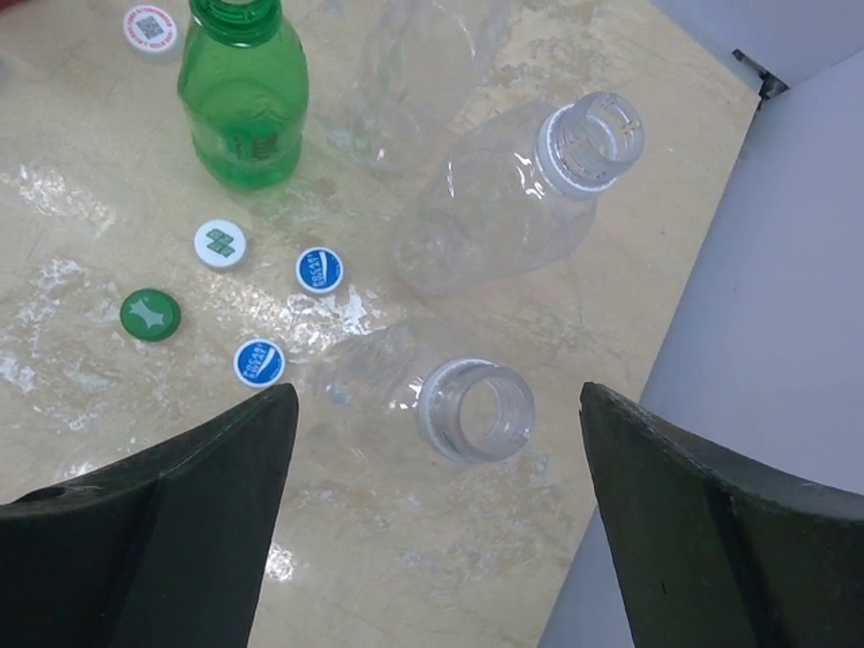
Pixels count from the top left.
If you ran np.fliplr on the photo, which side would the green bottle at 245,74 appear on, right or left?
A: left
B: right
B: right
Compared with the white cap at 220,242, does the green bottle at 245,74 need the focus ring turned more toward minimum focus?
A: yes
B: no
A: yes
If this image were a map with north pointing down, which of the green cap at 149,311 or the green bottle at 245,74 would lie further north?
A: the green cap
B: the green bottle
A: the green cap
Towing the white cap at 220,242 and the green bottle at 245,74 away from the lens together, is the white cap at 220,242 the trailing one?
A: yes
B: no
B: no
